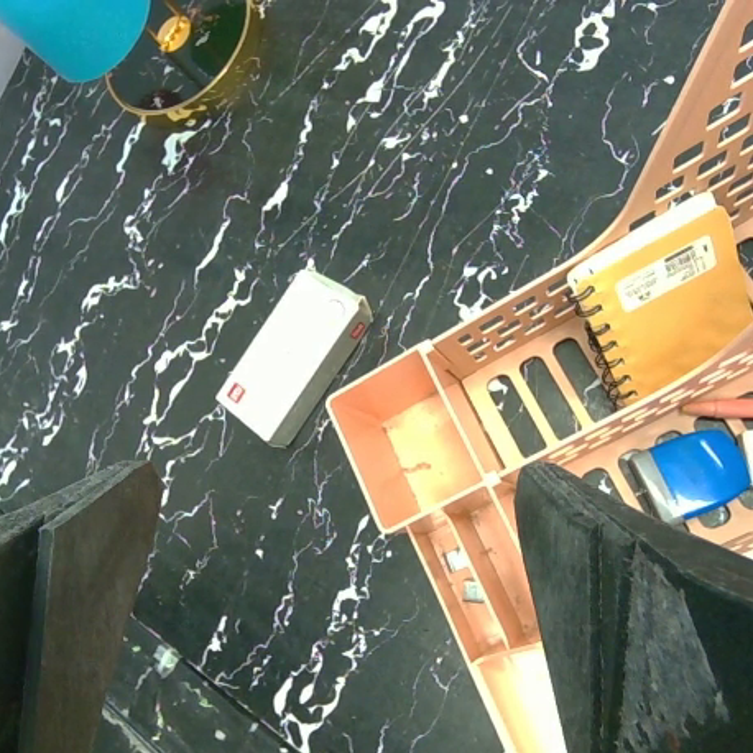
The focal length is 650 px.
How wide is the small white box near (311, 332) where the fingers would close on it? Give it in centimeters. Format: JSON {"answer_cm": 6.1}
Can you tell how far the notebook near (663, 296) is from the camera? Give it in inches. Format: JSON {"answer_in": 13.1}
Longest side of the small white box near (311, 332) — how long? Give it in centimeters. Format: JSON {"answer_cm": 11.6}
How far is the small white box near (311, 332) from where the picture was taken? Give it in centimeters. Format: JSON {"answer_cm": 44.0}
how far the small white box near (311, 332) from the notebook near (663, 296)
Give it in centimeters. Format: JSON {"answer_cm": 21.9}
